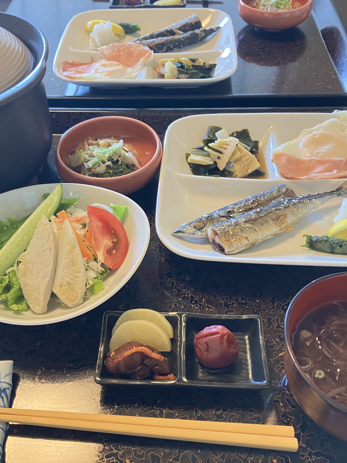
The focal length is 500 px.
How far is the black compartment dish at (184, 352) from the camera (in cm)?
39.4
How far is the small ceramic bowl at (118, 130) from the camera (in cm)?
55.0
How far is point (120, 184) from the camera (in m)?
0.530
